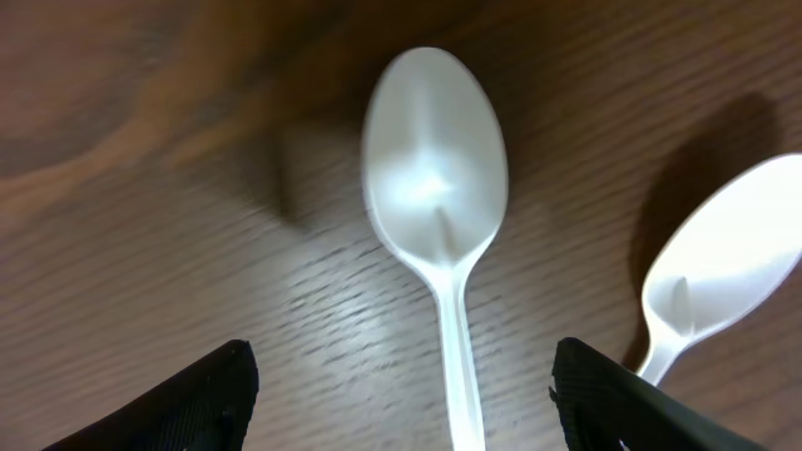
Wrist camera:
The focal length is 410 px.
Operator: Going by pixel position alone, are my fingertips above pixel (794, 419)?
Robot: yes
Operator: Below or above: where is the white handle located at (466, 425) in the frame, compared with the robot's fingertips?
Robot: below
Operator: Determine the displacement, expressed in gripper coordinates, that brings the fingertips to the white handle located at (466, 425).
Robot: right by 2.6 cm; down by 5.8 cm; forward by 3.3 cm
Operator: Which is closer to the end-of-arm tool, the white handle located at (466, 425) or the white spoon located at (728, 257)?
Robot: white handle
